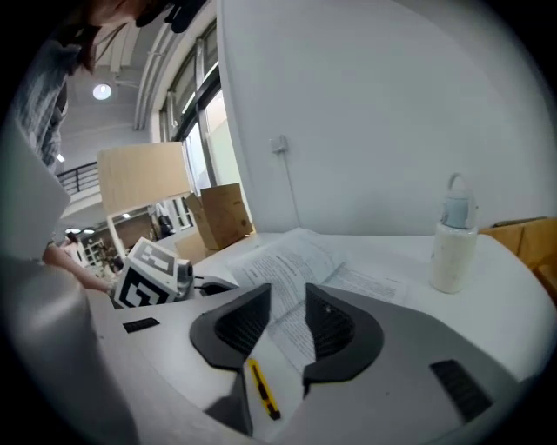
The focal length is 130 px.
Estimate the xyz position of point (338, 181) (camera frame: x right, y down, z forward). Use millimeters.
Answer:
(270, -188, 582)

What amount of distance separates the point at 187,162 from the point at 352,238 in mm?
2748

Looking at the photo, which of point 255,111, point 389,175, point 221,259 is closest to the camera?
point 389,175

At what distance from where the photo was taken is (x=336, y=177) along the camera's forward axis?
0.584 metres

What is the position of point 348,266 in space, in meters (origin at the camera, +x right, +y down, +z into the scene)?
(0.186, 0.128, 0.335)

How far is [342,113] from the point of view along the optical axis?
1.514 ft

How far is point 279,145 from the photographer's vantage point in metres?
0.668

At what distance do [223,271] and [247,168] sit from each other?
26.56 inches

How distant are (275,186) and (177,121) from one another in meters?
2.614

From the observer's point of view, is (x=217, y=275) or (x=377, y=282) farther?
(x=217, y=275)

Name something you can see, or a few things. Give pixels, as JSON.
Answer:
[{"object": "yellow pen", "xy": [263, 389]}]

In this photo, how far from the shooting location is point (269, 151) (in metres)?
0.731

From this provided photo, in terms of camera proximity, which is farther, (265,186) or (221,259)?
(265,186)

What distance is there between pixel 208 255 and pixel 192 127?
2.118m

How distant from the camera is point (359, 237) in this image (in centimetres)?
47.8

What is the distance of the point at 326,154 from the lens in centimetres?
57.0

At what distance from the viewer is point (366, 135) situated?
1.460 feet

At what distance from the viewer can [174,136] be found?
6.203 ft
